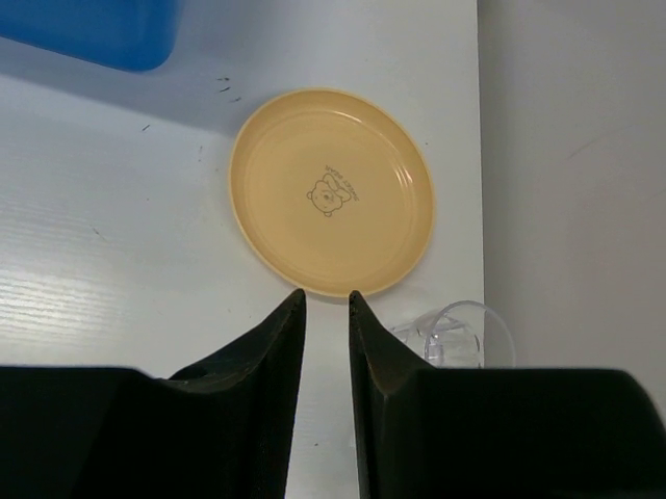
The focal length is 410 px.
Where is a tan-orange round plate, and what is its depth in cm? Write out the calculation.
Position in the image: (330, 191)
Edge pixels: (253, 114), (409, 270)
Apparent span = sqrt((409 - 253)^2 + (270 - 114)^2) = 221 px
True span ≈ 19.7 cm
Distance from the camera = focal length * true span / apparent span = 410 * 19.7 / 221 = 36.5 cm
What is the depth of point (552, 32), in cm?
44.1
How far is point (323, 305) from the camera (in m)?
0.360
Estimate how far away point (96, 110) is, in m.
0.325
